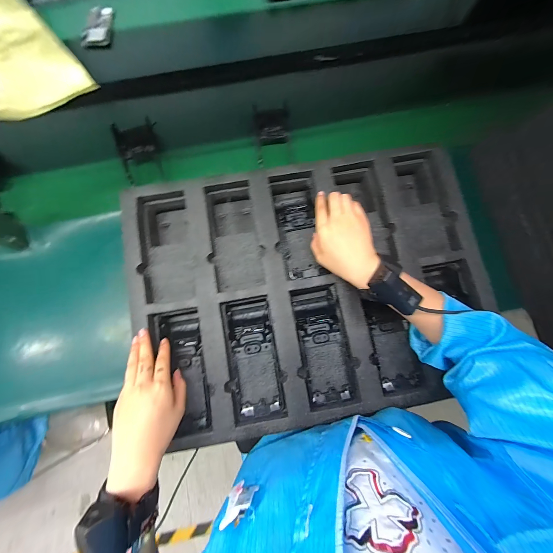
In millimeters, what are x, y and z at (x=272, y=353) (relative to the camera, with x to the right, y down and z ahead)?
(-7, 126, 398)

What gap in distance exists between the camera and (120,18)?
621 millimetres

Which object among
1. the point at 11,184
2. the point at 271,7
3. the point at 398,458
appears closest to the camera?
the point at 398,458

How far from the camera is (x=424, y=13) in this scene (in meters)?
0.572

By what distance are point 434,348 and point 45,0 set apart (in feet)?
3.797

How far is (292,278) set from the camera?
0.419 metres

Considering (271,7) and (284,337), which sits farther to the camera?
(271,7)

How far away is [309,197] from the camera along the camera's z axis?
0.475 metres

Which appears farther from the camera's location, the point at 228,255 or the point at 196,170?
the point at 196,170

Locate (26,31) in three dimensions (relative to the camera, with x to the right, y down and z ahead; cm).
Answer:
(-22.7, -22.2, 22.1)

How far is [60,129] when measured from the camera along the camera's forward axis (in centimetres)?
55.1

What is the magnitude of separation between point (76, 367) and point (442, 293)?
1020mm

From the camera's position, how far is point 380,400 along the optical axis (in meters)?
0.375

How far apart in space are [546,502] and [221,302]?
1.295 ft

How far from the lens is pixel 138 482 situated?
27.1cm

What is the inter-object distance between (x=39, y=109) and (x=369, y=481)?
1.759ft

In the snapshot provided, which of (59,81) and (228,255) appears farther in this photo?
(228,255)

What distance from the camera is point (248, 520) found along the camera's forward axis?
0.232 m

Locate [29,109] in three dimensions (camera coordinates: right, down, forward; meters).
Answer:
(-0.281, -0.191, 0.278)

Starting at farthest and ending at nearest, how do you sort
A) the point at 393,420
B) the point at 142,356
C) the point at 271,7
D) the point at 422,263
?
the point at 271,7 > the point at 422,263 > the point at 142,356 > the point at 393,420

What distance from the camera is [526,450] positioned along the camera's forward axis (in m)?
0.222

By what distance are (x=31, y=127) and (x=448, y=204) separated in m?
0.863

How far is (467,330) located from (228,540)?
1.142 feet
